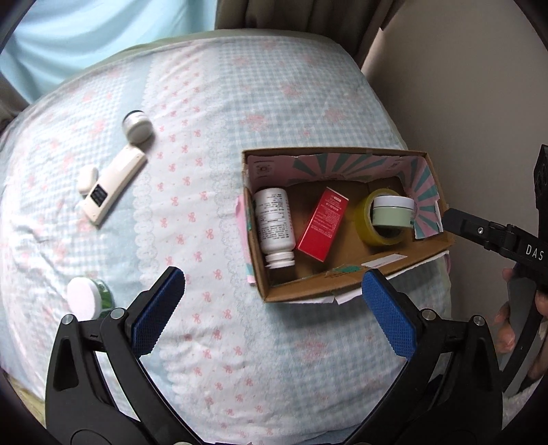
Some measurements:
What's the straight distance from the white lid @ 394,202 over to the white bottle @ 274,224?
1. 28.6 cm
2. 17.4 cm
2.
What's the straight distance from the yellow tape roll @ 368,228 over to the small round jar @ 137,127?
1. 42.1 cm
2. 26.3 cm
1.
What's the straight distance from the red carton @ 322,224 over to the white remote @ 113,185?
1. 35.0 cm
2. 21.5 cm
1.
